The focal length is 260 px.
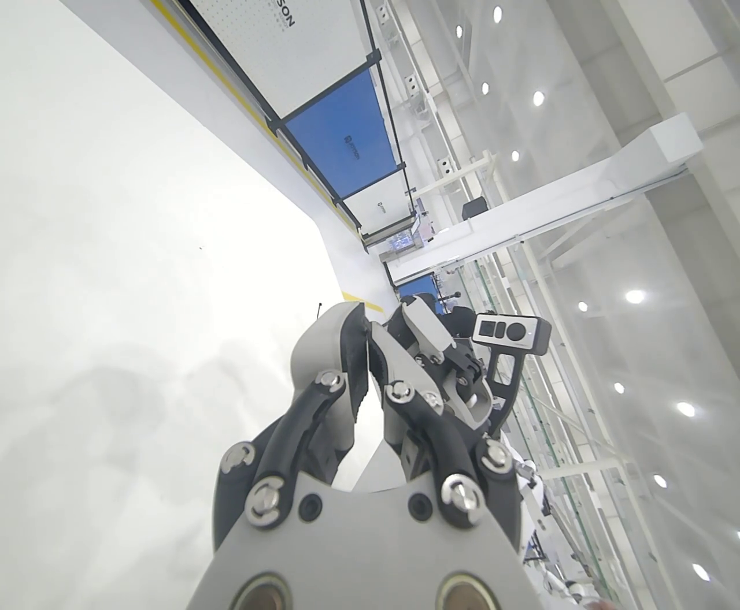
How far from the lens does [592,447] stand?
12.543ft

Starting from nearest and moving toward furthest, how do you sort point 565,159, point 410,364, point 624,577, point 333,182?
point 410,364, point 333,182, point 565,159, point 624,577

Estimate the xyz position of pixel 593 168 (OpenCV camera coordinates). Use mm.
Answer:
(2290, -1374, 2539)

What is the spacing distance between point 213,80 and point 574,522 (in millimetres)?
6537

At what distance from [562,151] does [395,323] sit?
414.9cm

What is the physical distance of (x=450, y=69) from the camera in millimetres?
4011

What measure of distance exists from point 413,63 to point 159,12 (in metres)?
3.825

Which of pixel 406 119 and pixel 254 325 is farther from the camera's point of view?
pixel 406 119

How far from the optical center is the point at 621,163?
2434mm

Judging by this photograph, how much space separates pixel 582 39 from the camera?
2.602 m

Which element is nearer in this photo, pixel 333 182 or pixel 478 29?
pixel 333 182

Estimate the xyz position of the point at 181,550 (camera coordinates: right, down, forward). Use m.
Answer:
(-0.124, 0.168, 0.178)

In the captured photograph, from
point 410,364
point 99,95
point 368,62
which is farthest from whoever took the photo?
point 368,62

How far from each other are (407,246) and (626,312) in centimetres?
269.9

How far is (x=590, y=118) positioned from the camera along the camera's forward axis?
106.56 inches

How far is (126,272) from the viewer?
0.672ft

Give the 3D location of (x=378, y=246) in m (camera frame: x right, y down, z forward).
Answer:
(0.249, -0.816, 3.452)

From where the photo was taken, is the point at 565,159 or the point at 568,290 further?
the point at 568,290

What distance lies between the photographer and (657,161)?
2234 mm

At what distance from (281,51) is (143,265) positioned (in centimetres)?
160.7

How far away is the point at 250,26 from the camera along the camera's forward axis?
1.154 metres

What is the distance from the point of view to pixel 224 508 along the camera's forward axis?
61mm

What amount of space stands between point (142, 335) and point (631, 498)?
575.3 cm
